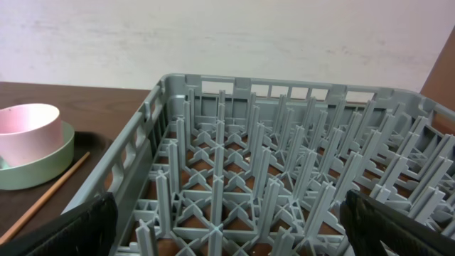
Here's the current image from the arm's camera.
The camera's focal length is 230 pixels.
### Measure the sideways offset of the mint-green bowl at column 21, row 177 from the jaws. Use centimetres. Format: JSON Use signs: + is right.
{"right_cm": -24.9}

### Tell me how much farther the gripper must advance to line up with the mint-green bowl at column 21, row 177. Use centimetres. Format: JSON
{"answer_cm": 15.4}

